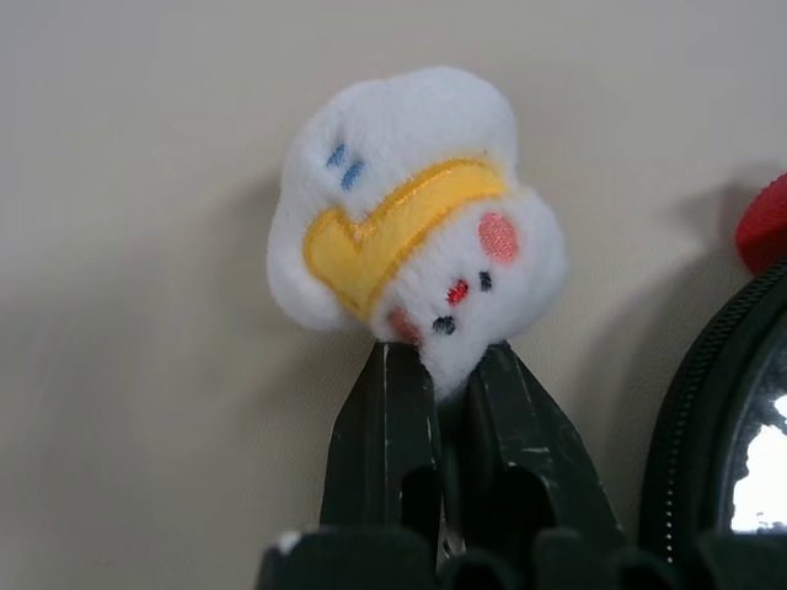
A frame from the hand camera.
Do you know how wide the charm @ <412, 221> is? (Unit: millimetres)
54mm.

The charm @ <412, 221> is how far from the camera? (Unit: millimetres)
74mm.

